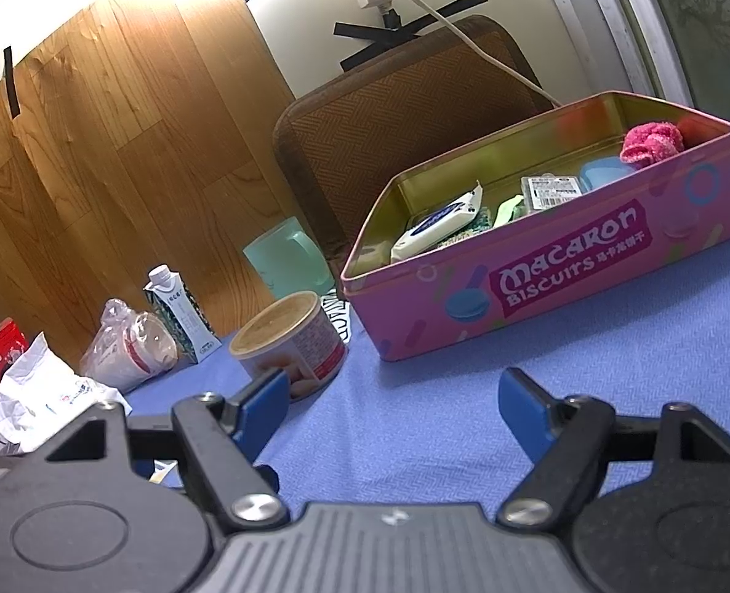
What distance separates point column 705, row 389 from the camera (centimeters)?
It's about 16.0 cm away.
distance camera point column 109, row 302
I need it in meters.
Looks like 0.614 m.
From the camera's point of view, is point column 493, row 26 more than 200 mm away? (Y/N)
Y
